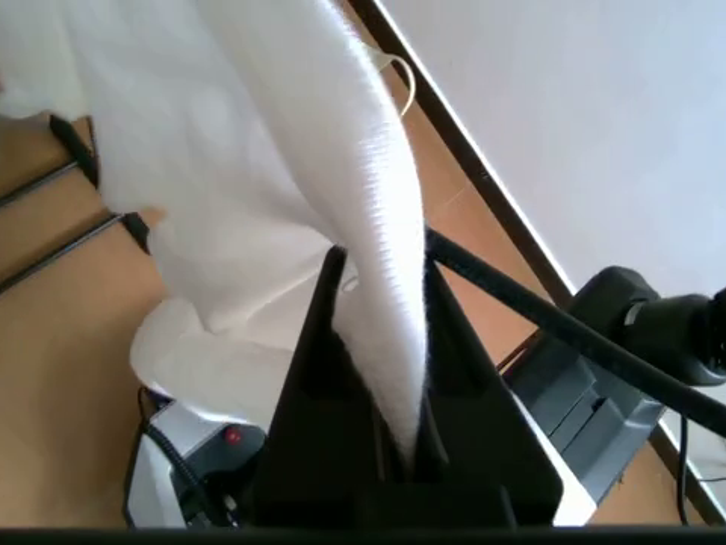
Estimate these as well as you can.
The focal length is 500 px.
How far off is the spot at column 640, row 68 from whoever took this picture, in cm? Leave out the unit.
110.9
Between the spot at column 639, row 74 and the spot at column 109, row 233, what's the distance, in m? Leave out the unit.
1.271
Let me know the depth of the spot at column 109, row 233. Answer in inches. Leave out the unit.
46.4
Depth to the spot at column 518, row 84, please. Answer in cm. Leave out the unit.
134.5
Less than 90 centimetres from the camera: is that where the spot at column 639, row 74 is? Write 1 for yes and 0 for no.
0
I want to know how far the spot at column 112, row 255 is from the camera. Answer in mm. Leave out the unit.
1173
